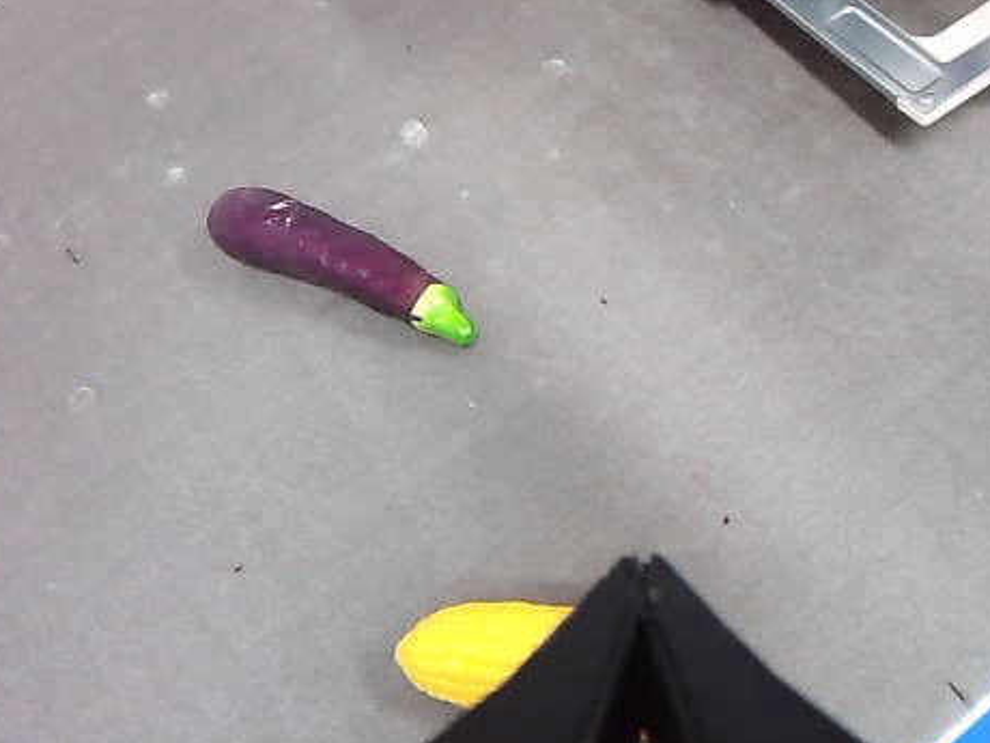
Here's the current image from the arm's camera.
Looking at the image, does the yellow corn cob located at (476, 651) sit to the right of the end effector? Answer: No.
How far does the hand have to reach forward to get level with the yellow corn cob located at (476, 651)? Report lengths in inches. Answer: 8.8
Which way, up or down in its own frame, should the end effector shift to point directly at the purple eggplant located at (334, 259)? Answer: down
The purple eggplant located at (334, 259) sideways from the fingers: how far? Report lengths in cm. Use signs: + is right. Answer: -15.7
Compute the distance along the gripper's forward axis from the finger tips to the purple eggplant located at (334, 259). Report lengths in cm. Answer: 38.5
